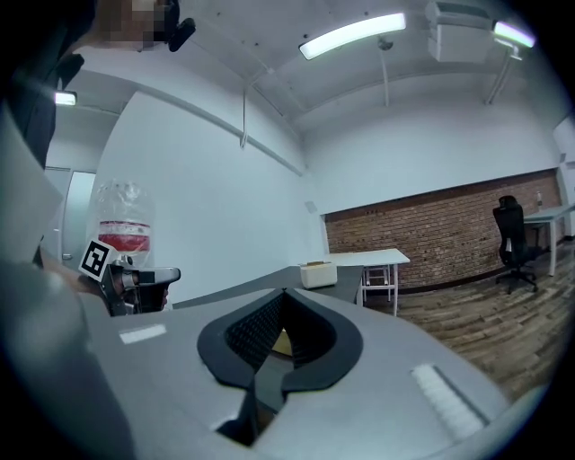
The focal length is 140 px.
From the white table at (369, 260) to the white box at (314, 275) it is thirty-three inches.
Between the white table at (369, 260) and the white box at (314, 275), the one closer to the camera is the white box.
